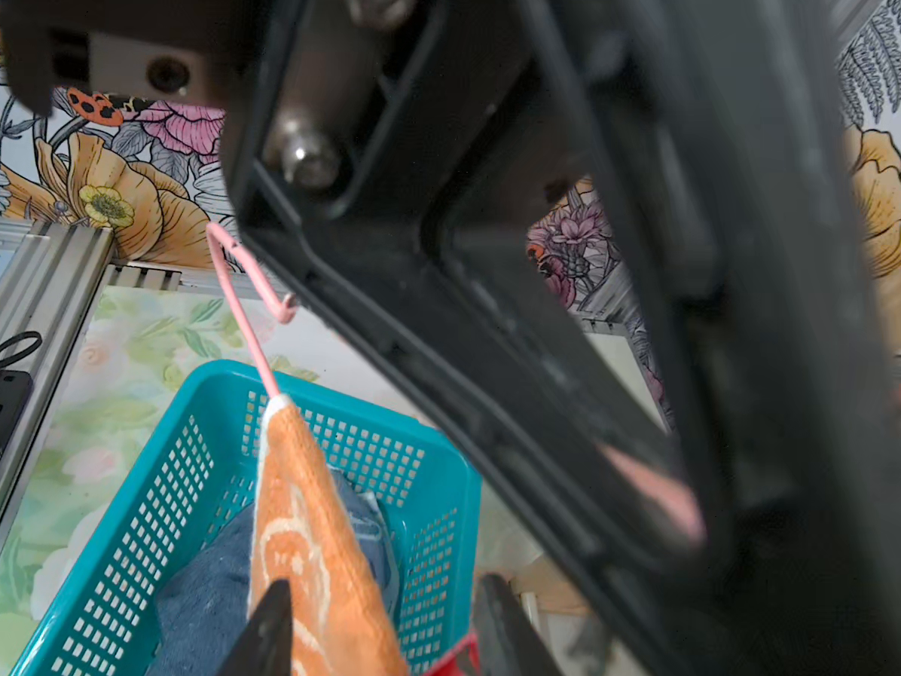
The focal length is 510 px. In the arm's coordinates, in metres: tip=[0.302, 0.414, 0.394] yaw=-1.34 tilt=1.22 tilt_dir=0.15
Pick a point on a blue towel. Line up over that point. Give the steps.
Blue towel: at (200, 599)
Where the gripper would land: (342, 659)
Error right in the picture ≈ -0.071 m
Error up in the picture ≈ 0.081 m
Picture right, in the arm's axes = (cos(yaw), sin(yaw)) = (cos(-1.34), sin(-1.34)) = (0.229, -0.973)
Picture up, in the arm's axes = (-sin(yaw), cos(yaw)) = (0.973, 0.229)
Move = error right × picture right + error up × picture up = -0.071 × (0.229, -0.973) + 0.081 × (0.973, 0.229) = (0.063, 0.088) m
Goal = tip + move = (0.302, 0.414) + (0.063, 0.088) = (0.365, 0.502) m
Length of the move = √(0.063² + 0.088²) = 0.108 m
Lined up before the move (within 0.02 m)? 0.108 ≥ 0.02, so no
